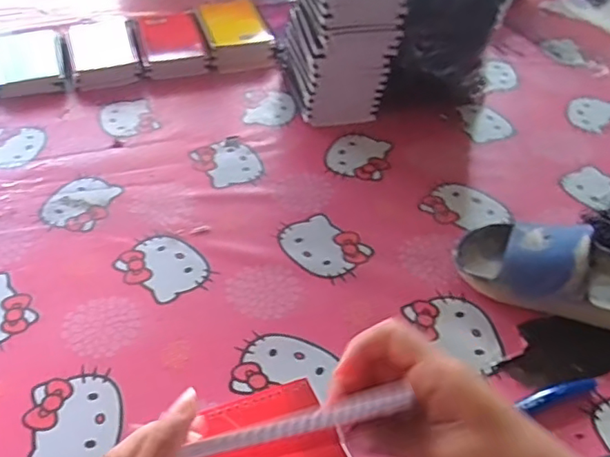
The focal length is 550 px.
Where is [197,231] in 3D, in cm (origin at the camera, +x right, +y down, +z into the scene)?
(-11.0, 0.3, 54.5)

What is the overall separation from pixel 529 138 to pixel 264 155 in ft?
1.06

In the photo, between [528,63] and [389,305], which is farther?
[528,63]

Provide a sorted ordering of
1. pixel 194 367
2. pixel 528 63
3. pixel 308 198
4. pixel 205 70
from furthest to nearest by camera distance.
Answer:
pixel 528 63 > pixel 205 70 > pixel 308 198 > pixel 194 367

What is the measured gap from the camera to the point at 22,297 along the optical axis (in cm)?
46.4

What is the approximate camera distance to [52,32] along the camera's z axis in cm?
76.2

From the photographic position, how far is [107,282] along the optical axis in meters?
0.49

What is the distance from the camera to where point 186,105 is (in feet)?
2.31

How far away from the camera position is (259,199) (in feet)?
1.93

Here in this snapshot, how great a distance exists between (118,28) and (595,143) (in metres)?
0.64

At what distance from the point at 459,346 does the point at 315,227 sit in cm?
17.5

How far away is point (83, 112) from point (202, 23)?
23.4 cm

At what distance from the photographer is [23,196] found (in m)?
0.55

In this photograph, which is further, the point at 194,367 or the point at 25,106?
the point at 25,106

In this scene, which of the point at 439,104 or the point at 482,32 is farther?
the point at 439,104

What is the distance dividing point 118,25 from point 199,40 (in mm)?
136

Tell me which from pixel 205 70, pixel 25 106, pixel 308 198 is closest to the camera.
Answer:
pixel 308 198

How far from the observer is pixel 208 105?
27.89 inches

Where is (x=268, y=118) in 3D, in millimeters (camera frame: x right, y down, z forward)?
(-50, -137, 691)

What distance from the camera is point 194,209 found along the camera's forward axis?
0.57 m

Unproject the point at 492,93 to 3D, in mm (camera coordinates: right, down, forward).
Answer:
(240, -178, 783)

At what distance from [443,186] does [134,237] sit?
0.34 metres

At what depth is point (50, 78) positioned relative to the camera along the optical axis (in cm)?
71.4
